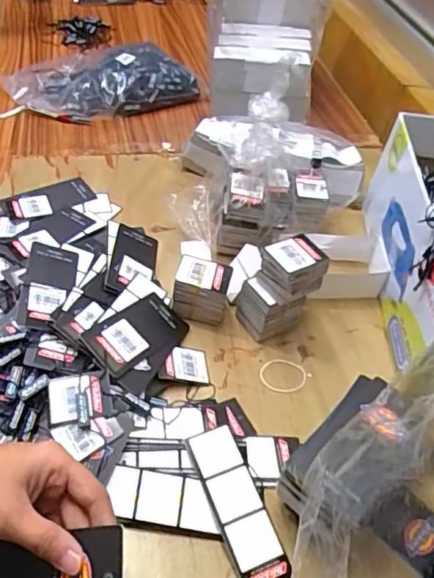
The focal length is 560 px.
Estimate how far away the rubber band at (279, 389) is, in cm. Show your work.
Edges: (258, 375), (310, 375)
True size ≈ 4.8 cm
Size in the image = 310 − 258 = 52 px
Depth = focal length × true size / size in the image = 560 × 4.8 / 52 = 51.7 cm
